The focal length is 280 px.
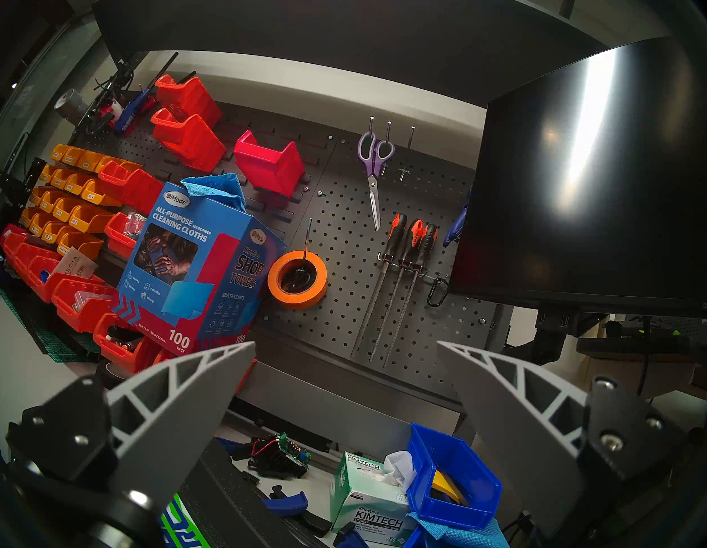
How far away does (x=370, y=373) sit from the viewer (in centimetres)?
54.2

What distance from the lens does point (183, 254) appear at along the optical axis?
395 millimetres

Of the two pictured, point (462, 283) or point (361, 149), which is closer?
point (462, 283)

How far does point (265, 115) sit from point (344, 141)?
231mm

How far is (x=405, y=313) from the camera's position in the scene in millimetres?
559

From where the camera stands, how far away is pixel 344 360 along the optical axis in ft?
1.800

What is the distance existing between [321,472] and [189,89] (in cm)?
86.0

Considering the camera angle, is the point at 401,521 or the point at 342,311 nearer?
the point at 401,521

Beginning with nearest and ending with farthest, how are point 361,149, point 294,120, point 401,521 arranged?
1. point 401,521
2. point 361,149
3. point 294,120

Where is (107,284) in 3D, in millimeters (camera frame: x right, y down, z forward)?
(-608, 26, 584)

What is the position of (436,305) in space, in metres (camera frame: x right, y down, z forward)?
(0.166, 0.063, 0.546)

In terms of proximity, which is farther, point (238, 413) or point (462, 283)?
point (238, 413)

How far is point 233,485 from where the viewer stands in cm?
21.8

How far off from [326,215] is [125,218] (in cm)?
41.7

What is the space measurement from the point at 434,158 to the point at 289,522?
0.736 metres

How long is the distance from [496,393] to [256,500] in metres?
0.250

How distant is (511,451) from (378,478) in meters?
0.431

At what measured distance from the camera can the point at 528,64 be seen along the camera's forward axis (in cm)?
47.0

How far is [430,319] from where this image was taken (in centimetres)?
55.5

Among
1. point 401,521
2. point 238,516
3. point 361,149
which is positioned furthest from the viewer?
point 361,149

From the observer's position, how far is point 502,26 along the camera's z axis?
1.365ft

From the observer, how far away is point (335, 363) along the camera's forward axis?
54.7 cm

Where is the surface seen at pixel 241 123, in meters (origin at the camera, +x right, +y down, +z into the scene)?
(-0.294, -0.396, 0.673)
